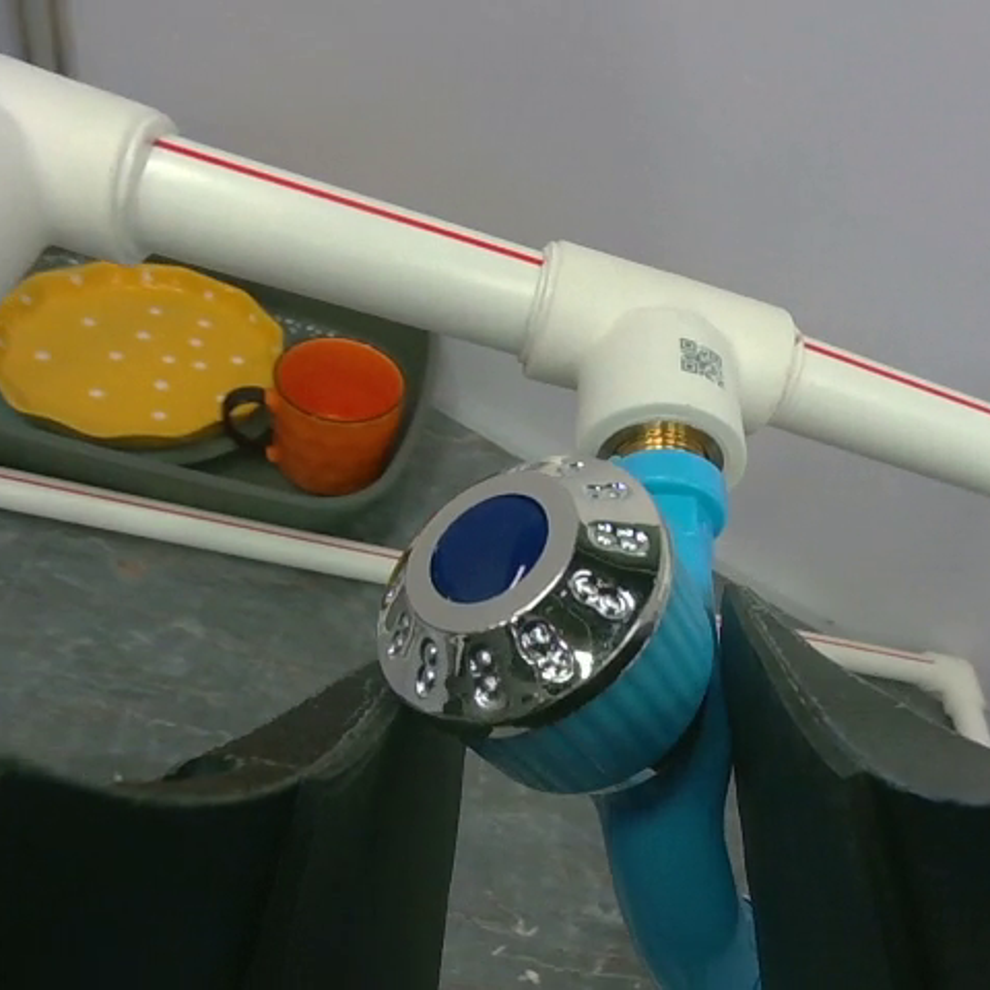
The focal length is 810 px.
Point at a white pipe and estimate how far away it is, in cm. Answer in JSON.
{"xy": [244, 217], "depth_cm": 16.2}
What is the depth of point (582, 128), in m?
0.540
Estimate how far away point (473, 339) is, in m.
0.182
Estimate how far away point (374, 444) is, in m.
0.561
